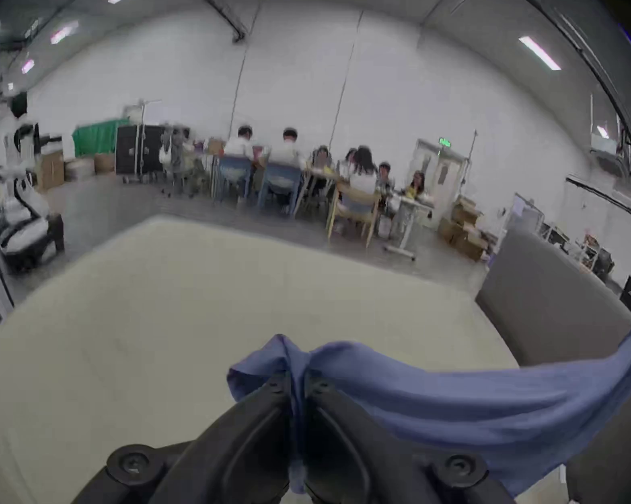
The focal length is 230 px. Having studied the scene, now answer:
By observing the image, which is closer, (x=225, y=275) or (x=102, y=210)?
(x=225, y=275)

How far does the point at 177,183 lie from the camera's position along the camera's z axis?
3.426 meters

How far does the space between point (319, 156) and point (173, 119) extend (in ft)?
14.825

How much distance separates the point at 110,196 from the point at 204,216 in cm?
225.9

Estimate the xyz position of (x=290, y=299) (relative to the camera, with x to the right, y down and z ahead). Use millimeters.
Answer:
(-87, 163, 772)

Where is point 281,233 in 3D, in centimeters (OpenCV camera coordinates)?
(-40.8, -22.4, 275.9)

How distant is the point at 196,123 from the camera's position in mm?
5050

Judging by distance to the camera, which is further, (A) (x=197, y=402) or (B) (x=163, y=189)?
(B) (x=163, y=189)

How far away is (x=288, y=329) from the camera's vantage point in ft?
2.084

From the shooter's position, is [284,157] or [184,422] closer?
[184,422]

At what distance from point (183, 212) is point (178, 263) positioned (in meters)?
2.453

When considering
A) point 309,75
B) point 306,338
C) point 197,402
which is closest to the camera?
point 197,402

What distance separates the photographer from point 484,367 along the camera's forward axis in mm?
639

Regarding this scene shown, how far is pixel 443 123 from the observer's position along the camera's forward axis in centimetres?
484.0

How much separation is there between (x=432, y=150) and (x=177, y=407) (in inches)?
262.67

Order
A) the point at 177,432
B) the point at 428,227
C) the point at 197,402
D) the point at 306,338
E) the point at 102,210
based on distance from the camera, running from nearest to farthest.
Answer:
the point at 177,432, the point at 197,402, the point at 306,338, the point at 102,210, the point at 428,227

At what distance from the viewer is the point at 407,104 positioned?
474.1 cm

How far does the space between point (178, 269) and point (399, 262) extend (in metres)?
2.720

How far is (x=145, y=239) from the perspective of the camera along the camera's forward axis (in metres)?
0.899

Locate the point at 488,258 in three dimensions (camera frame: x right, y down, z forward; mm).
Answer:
(4298, 37, 4690)

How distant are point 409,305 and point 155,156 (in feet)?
18.540

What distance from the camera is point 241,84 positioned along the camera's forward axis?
465.2cm

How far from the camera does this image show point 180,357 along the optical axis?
444 millimetres
